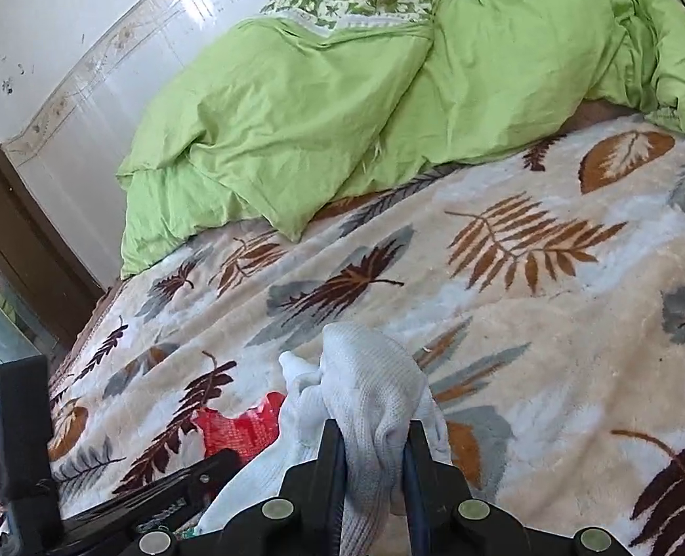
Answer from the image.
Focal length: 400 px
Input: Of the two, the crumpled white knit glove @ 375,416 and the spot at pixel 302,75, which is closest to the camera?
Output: The crumpled white knit glove @ 375,416.
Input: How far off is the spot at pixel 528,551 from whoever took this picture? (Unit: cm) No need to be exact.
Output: 6 centimeters.
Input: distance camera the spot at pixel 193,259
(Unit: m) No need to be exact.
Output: 0.62 meters.
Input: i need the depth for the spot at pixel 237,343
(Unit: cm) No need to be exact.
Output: 38 centimeters.
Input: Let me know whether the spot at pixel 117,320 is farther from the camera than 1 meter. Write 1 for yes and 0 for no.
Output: 0
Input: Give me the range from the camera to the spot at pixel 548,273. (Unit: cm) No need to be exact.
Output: 27 centimeters.
